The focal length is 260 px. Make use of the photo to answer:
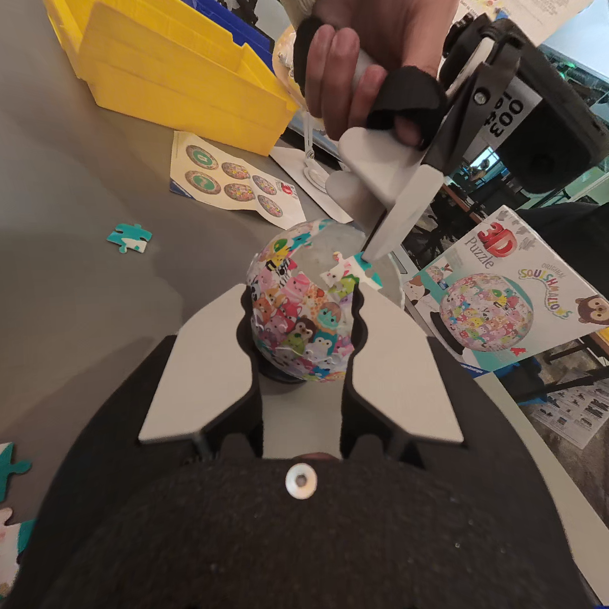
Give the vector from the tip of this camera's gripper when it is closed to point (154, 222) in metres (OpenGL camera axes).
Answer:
(-0.151, 0.073, -0.115)

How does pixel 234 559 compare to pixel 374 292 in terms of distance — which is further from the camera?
pixel 374 292

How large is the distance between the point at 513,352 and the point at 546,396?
2.014 metres

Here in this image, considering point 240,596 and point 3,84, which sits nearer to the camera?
point 240,596

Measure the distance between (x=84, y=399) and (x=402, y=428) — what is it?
18.1 centimetres

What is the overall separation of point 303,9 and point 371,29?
45mm

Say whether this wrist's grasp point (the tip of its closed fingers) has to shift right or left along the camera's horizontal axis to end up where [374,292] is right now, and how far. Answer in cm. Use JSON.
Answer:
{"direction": "right", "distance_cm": 3.3}

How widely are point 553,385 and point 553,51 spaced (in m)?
5.325

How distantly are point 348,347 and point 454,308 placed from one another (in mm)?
336

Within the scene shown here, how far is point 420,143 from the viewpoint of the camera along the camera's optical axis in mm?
139

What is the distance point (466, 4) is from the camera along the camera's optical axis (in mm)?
370

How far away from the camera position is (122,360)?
0.175 m

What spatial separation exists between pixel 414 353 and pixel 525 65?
203 millimetres

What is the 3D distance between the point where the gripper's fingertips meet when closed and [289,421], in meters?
0.129

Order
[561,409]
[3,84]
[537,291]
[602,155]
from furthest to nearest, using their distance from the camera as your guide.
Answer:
[561,409]
[537,291]
[3,84]
[602,155]

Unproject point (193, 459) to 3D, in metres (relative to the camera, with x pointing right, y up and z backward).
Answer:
(-0.027, -0.037, -0.061)

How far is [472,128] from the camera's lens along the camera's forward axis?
126mm

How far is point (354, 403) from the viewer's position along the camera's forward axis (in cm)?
7.0

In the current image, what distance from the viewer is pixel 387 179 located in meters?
0.139

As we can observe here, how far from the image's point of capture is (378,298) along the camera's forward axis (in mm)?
112

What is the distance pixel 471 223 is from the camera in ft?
6.917

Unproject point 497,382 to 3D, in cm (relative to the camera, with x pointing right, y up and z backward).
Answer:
(35.6, -14.4, -47.1)

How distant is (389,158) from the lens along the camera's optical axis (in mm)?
140

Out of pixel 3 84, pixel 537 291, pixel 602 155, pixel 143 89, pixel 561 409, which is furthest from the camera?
pixel 561 409

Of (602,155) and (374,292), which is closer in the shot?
(374,292)

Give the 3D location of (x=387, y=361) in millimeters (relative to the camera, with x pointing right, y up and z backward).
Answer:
(26, -18, -81)

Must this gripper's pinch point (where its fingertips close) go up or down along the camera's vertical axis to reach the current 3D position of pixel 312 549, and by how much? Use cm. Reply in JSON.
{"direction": "down", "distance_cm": 4.9}
